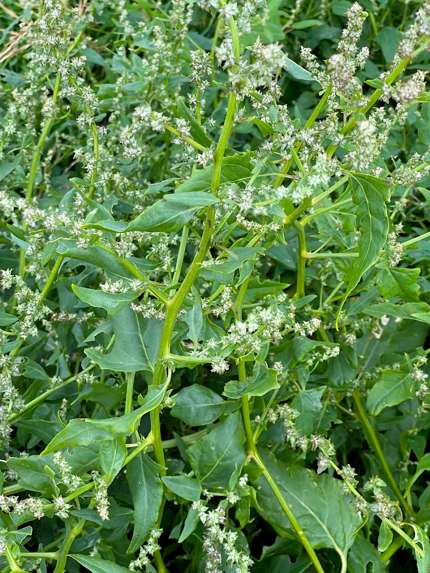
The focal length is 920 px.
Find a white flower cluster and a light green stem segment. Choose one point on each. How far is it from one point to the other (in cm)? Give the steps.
White flower cluster: pixel (102, 499), depth ~ 36.6 cm
Light green stem segment: pixel (191, 268), depth ~ 36.4 cm
Offset in the image plane ~ 9.8 cm
Depth offset = 36.6 - 36.4 = 0.2 cm
Total distance = sqrt(offset in the image plane**2 + depth offset**2) = sqrt(9.8**2 + 0.2**2) = 9.8 cm
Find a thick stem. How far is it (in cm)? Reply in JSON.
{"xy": [300, 144], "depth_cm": 37.7}
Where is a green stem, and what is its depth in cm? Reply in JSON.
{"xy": [41, 144], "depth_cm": 49.7}
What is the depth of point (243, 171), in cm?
37.7
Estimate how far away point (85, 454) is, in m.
0.395
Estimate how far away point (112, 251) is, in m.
0.367
